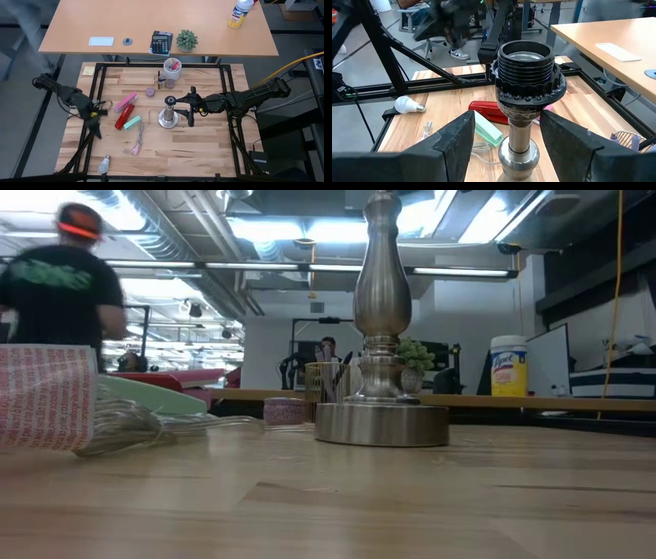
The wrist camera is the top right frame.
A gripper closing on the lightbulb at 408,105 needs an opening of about five centimetres.
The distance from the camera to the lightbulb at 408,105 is fifty-two centimetres.
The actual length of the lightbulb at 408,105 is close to eight centimetres.
